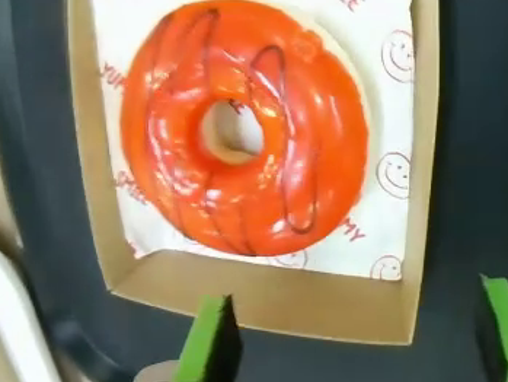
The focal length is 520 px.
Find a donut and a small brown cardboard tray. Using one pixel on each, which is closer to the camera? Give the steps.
Donut: at (271, 201), depth: about 17.7 cm
Small brown cardboard tray: at (312, 303), depth: about 20.2 cm
Comparison: 17.7 < 20.2
Closer to the camera: donut
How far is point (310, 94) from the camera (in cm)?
16.3
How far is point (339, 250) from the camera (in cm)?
20.5
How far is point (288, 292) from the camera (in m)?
0.21
